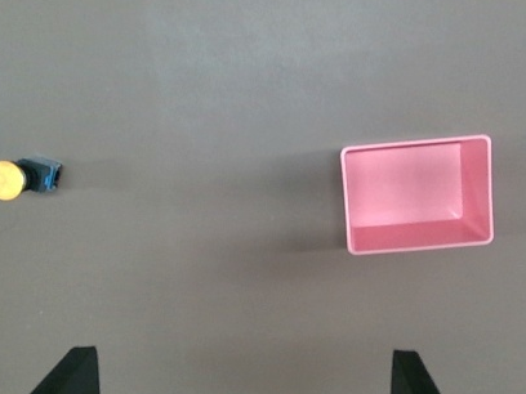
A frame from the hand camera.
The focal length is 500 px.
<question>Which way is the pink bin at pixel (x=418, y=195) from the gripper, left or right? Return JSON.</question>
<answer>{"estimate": "right"}</answer>
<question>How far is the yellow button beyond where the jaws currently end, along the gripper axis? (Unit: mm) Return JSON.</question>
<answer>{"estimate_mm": 333}</answer>
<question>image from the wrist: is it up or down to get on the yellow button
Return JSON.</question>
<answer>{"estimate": "up"}</answer>
